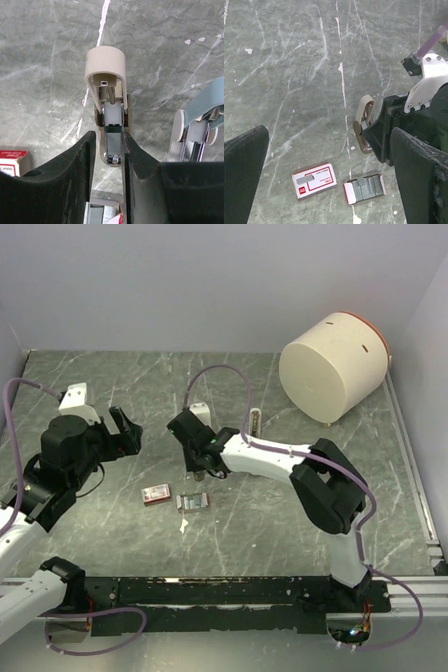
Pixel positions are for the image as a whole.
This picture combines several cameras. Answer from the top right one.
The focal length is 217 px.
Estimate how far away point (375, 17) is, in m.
0.527
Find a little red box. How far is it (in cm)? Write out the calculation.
Location: (314, 180)
Opposite edges: (294, 186), (334, 173)
Span in pixels = √((334 − 294)² + (186 − 173)²) = 42 px
Real span ≈ 6.7 cm
Distance = focal length × real span / span in pixels = 217 × 6.7 / 42 = 34.6 cm
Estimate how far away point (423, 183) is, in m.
0.092
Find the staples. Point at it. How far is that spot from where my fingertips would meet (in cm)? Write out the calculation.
Where the fingertips would meet: at (328, 130), depth ≈ 14.9 cm
Staples: at (367, 188), depth ≈ 38.5 cm
Ahead = object depth − fingertip depth = 38.5 − 14.9 = 23.6 cm
Right of the fingertips ≈ 5.9 cm
Down from the fingertips ≈ 13.2 cm
Straight-line distance = √(ahead² + right² + down²) = √(23.6² + 5.9² + 13.2²) = 27.7 cm
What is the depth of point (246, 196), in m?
0.114
